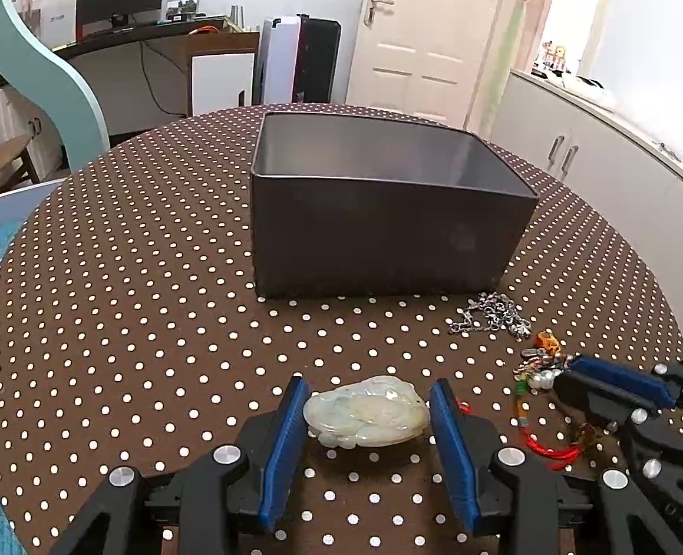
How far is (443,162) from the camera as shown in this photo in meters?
0.239

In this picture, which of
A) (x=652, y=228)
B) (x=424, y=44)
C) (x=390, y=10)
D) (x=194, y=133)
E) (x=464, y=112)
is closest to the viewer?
(x=194, y=133)

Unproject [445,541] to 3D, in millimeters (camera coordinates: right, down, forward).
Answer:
(36, 95, 100)

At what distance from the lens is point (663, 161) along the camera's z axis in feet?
1.945

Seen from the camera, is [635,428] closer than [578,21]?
Yes

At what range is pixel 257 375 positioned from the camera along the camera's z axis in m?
0.148

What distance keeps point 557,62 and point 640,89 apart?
269.3 cm

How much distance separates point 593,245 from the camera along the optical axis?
0.275 meters

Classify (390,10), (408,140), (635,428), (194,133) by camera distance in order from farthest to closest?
(390,10) → (194,133) → (408,140) → (635,428)

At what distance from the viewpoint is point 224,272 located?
192 millimetres

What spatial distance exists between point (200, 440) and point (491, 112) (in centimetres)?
259.5

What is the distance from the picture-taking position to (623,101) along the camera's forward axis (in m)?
1.015

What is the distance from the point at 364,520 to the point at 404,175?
0.692 ft

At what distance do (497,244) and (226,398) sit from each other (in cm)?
15.0

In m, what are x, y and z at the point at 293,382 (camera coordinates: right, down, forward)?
(-0.016, 0.033, 0.112)

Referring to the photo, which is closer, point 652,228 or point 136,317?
point 136,317

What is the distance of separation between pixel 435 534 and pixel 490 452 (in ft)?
0.190

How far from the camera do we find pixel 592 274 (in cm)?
24.0

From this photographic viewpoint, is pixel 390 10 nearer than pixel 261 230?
No

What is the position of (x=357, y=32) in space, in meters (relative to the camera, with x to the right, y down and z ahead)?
(0.061, -1.385, 1.700)

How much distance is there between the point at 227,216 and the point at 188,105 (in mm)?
1427

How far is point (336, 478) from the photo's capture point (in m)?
0.118

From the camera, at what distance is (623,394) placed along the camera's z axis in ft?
0.358
